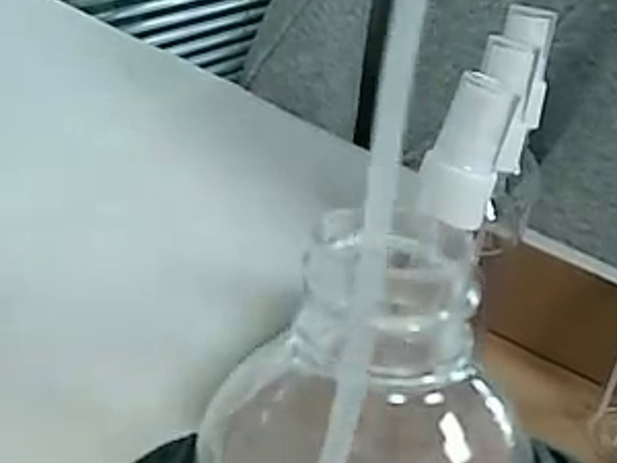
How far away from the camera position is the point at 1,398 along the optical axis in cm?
33.8

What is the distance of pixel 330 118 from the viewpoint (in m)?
0.58

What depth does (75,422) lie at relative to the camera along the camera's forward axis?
33.4 centimetres

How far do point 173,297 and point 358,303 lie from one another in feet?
0.99

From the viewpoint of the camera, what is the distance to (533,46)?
1.011 ft

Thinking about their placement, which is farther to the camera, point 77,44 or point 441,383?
point 77,44

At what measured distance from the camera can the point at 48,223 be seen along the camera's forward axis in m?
0.43

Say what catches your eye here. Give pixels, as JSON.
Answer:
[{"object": "clear plastic bottle", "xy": [360, 461]}]

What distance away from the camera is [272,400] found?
0.385 feet

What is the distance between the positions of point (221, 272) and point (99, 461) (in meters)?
0.13

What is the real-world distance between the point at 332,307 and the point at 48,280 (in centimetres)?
30.9

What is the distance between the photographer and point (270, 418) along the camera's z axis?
0.383 feet

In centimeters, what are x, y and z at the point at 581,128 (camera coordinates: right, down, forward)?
(14.0, -5.3, 47.8)

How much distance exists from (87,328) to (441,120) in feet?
0.81

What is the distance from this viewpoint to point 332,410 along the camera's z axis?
11.3 centimetres

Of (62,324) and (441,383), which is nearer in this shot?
(441,383)

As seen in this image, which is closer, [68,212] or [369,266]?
[369,266]

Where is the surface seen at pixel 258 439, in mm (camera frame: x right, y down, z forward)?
(-7, 26, 117)
